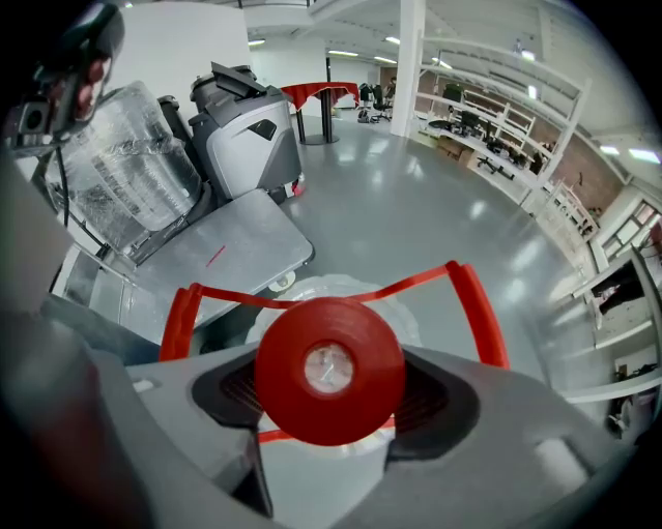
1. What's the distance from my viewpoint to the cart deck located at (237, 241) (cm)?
60.9cm.
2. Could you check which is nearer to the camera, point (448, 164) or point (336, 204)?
Point (336, 204).
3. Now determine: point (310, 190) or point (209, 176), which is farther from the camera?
Point (310, 190).
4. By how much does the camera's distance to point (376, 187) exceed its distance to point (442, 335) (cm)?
56.1cm.
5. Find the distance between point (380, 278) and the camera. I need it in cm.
69.3cm.
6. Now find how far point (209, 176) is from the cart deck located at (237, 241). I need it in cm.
52.4cm.
